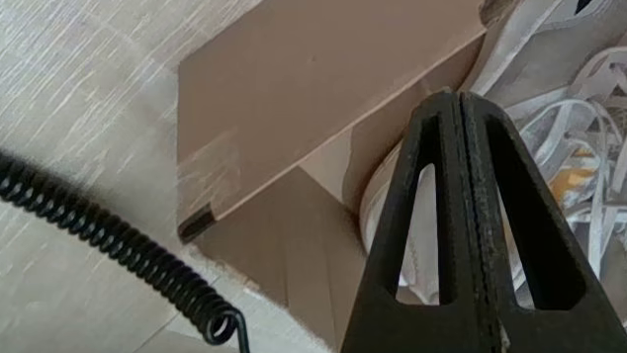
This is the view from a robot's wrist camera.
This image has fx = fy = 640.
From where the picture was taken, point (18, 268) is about 43.1 cm away.
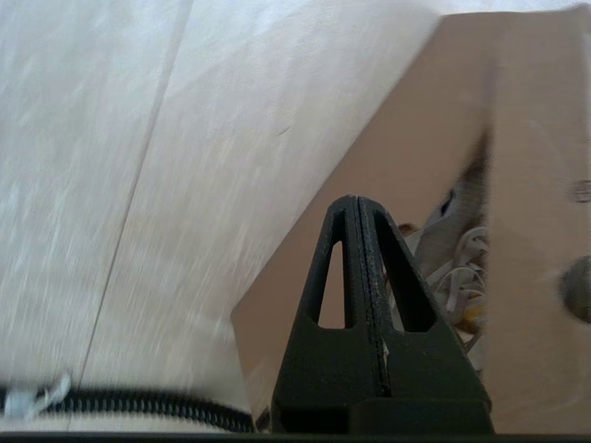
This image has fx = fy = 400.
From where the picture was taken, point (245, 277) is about 37.5 cm away.
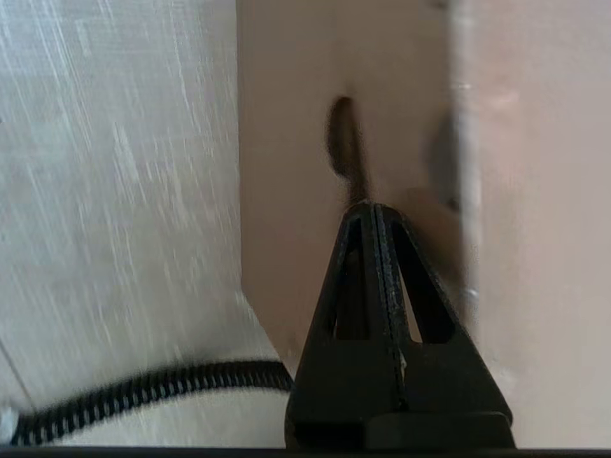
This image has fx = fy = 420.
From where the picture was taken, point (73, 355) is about 28.9 cm away.
